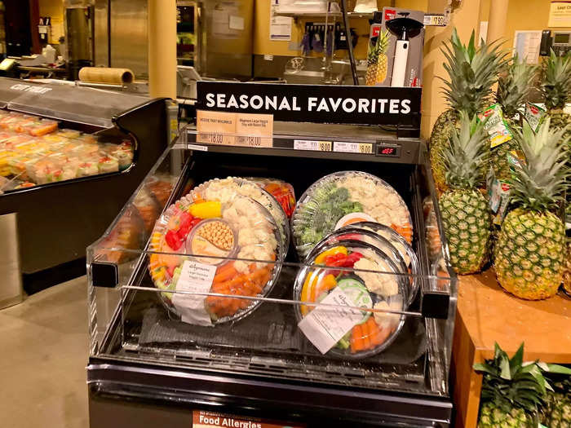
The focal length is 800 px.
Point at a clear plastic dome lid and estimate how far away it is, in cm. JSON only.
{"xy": [214, 257], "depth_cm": 185.9}
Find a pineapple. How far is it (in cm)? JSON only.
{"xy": [535, 218], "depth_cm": 197.7}
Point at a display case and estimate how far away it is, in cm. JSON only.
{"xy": [280, 308], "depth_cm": 195.2}
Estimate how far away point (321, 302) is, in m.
1.82
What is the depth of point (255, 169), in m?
2.46
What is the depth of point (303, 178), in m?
2.46
